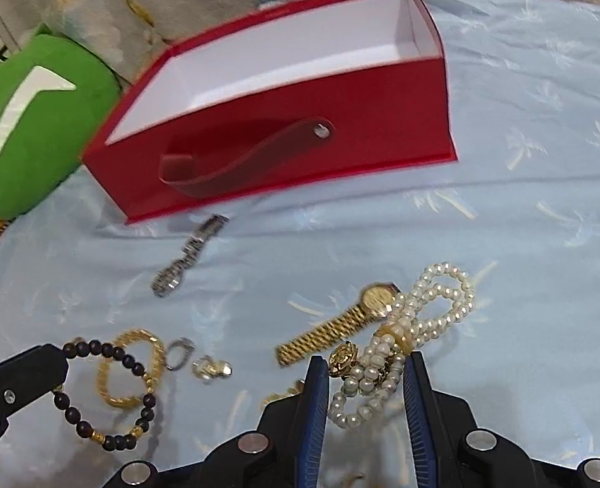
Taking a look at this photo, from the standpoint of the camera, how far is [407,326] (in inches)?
4.90

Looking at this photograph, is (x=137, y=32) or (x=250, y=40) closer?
(x=250, y=40)

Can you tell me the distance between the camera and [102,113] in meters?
0.594

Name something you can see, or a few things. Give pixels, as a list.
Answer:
- pearl bracelet (409, 328)
- dark bead bracelet (109, 394)
- silver ring (181, 353)

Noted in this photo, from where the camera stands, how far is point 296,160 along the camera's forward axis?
30.6 cm

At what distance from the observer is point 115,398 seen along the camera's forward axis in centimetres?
23.6

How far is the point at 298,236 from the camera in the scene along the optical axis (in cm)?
27.9

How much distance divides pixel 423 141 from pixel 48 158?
22.97 inches

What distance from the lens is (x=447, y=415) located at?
3.13 inches

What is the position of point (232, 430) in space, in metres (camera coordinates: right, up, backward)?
(-0.040, -0.100, -0.195)

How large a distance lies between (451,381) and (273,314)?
11.5 centimetres

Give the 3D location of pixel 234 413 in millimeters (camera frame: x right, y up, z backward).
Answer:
(-39, -93, -202)

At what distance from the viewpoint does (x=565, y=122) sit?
283 millimetres

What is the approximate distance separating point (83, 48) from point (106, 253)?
46.8 cm

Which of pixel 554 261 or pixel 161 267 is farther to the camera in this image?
pixel 161 267

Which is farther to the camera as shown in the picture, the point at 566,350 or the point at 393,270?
the point at 393,270

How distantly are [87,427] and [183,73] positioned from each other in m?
0.483

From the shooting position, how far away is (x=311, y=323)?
226 millimetres
